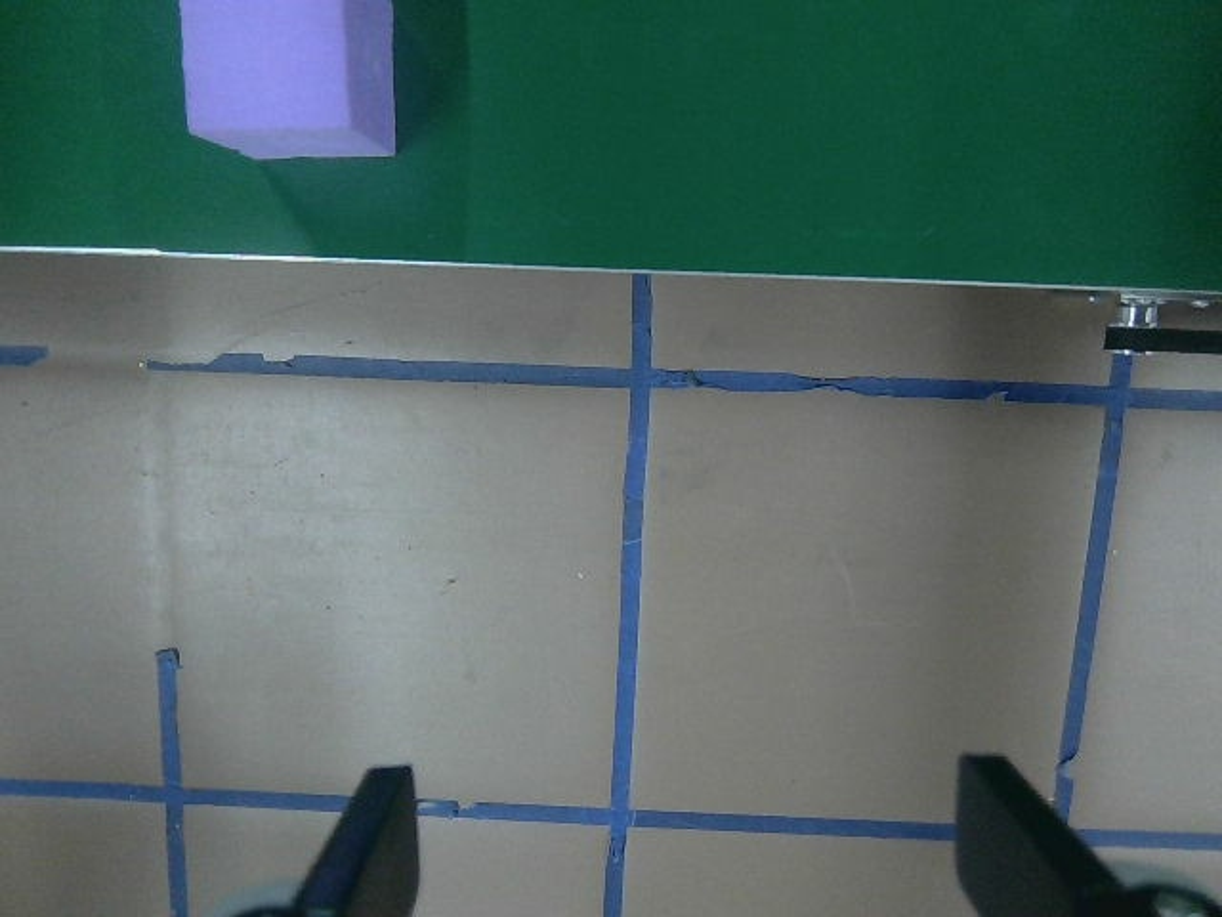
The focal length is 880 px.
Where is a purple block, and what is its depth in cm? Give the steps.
Position in the image: (291, 77)
Opposite edges: (186, 79), (392, 79)
Size in pixels = 392 - 186 = 206 px
Real size ~ 7.4 cm
Depth = focal length * real size / size in pixels = 880 * 7.4 / 206 = 31.6 cm
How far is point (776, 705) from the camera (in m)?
0.48
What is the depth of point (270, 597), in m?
0.47
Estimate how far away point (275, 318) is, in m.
0.45
